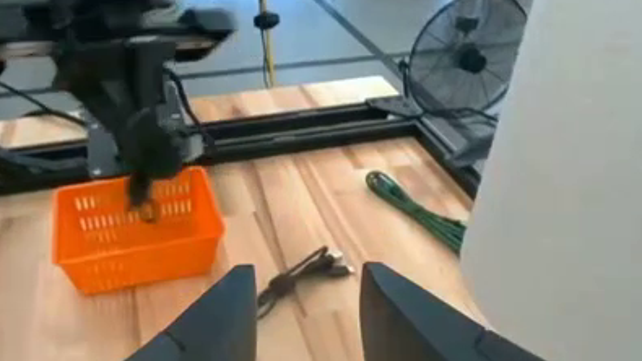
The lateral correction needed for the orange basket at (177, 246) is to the left.
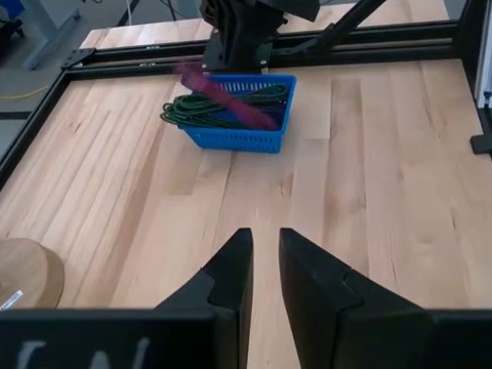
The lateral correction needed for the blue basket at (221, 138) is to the left.
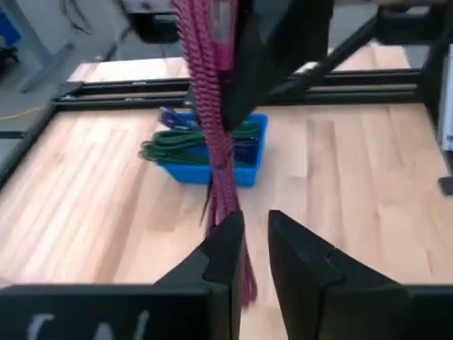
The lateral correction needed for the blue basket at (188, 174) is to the left.
